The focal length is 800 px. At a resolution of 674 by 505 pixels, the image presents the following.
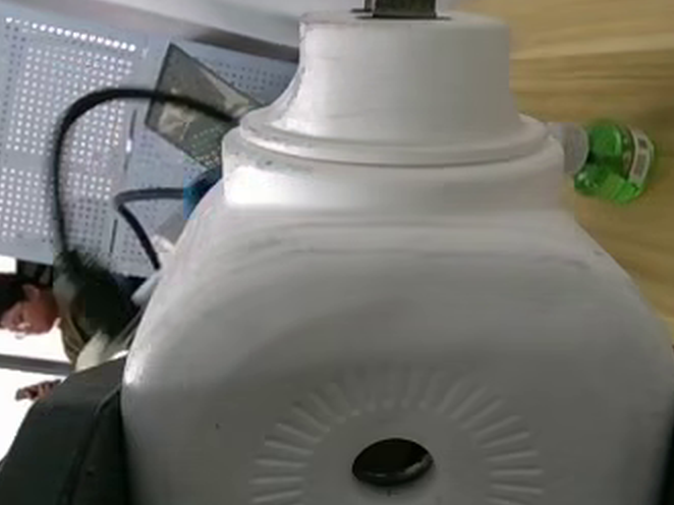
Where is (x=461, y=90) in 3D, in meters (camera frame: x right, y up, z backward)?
(0.012, 0.015, -0.075)

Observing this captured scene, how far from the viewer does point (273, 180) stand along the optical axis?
78 mm

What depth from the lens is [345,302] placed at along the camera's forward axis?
0.235ft

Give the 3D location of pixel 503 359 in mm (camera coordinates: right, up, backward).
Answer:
(15, -10, -74)

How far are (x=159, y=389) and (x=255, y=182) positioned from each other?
23 mm

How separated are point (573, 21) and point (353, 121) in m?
0.498

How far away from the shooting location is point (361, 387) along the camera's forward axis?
0.075 meters

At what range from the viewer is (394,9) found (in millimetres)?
82

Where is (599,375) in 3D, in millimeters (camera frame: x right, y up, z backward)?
(25, -12, -75)

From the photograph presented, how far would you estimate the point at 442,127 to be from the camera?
0.076 metres

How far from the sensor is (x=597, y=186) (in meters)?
0.435

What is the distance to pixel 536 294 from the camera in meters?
0.073

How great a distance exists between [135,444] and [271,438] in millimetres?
14

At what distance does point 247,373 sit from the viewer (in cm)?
7.3

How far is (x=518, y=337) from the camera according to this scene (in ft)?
0.239
